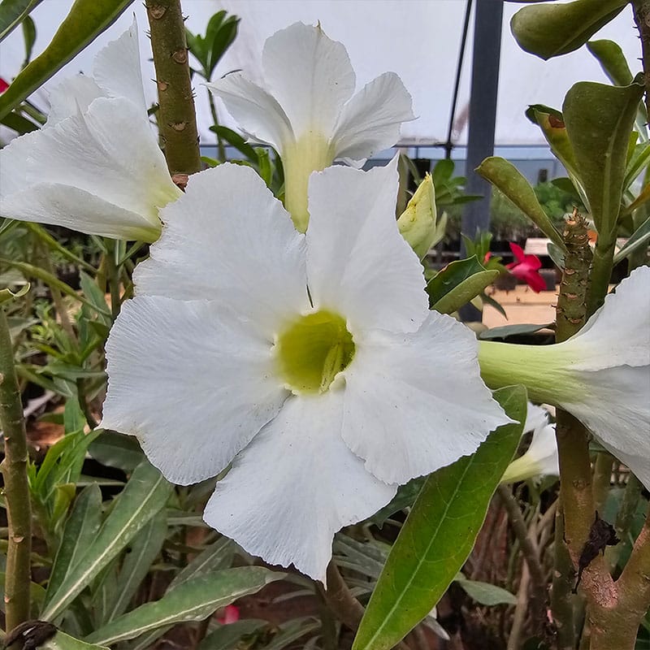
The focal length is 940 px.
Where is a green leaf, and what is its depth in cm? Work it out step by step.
Location: (187, 602)
Edge pixels: (88, 641), (284, 574)
Size in the image = sqrt((284 - 88)^2 + (641 - 574)^2) = 207 px
True size ≈ 5.4 cm
Depth = focal length * true size / size in the image = 940 * 5.4 / 207 = 24.5 cm
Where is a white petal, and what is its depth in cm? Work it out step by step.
Location: (296, 488)
Edge pixels: (253, 553), (340, 396)
Size in the image = sqrt((340 - 253)^2 + (553 - 396)^2) = 179 px
True size ≈ 3.3 cm
Depth = focal length * true size / size in the image = 940 * 3.3 / 179 = 17.3 cm
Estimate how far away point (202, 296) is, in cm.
17.7
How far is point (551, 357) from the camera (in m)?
0.179
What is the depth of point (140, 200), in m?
0.198
